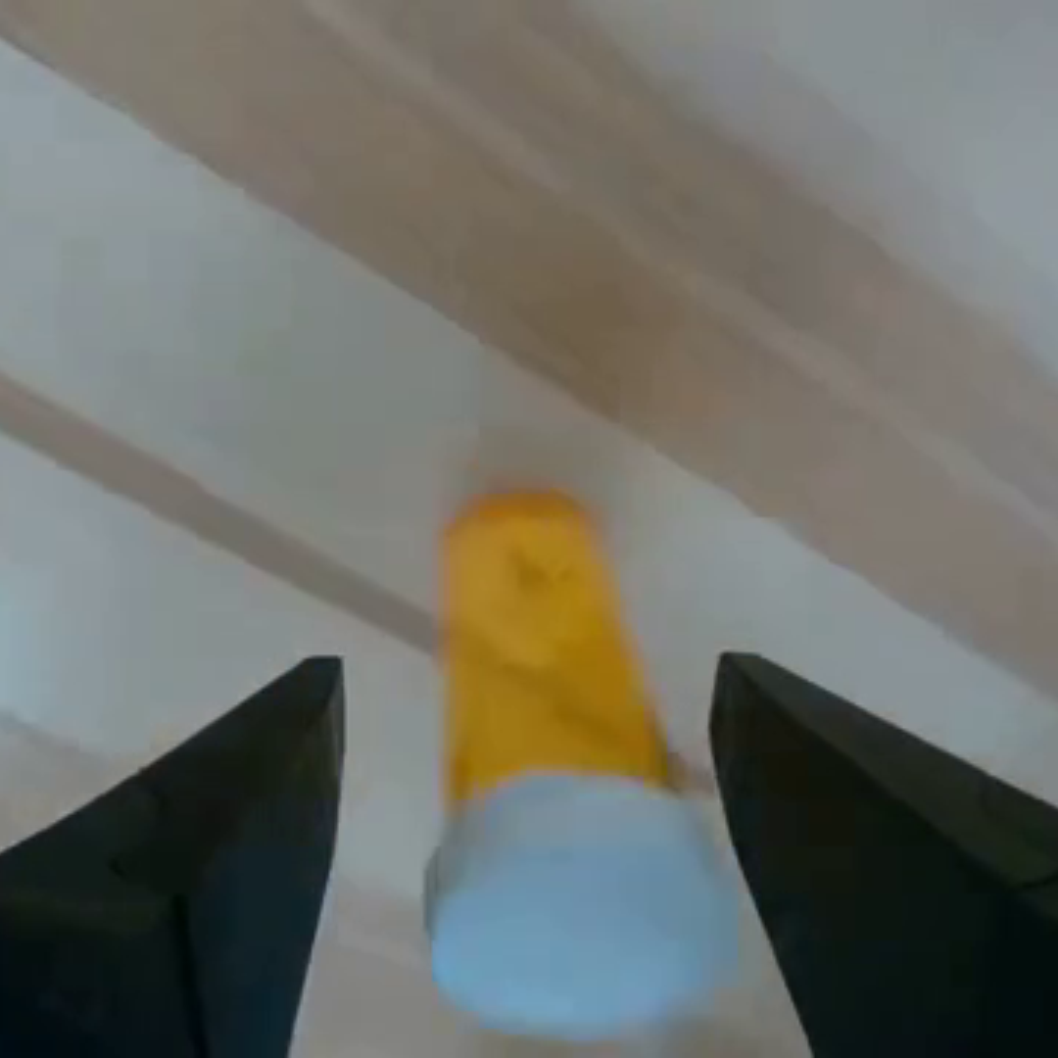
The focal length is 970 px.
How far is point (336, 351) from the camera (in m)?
0.135
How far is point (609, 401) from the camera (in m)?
0.138
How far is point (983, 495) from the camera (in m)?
0.146
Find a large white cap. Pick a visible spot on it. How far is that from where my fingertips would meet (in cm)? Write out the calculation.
Where the fingertips would meet: pixel (536, 698), depth ≈ 10.9 cm
Large white cap: pixel (586, 897), depth ≈ 8.5 cm
Forward = object depth - fingertip depth = 8.5 - 10.9 = -2.4 cm
Right of the fingertips ≈ 0.2 cm
Down from the fingertips ≈ 1.4 cm
Distance = √(forward² + right² + down²) = √((-2.4)² + 0.2² + 1.4²) = 2.8 cm
